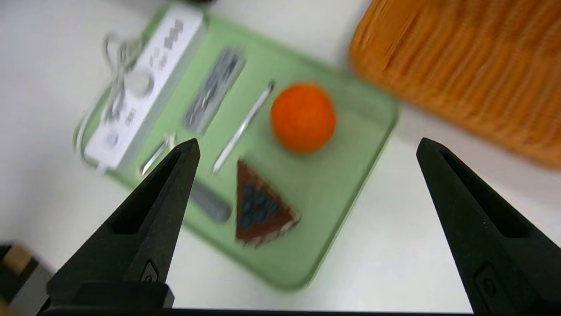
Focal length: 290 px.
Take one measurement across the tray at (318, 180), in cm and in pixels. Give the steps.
Real size ≈ 28.8 cm
Edges: (173, 92), (352, 203)
Size in the image = sqrt((352 - 173)^2 + (203 - 92)^2) = 211 px
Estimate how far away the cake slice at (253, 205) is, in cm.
30.7
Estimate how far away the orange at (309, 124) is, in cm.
31.6
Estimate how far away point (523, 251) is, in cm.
7.2
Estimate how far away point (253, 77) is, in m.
0.396
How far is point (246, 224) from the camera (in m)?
0.301
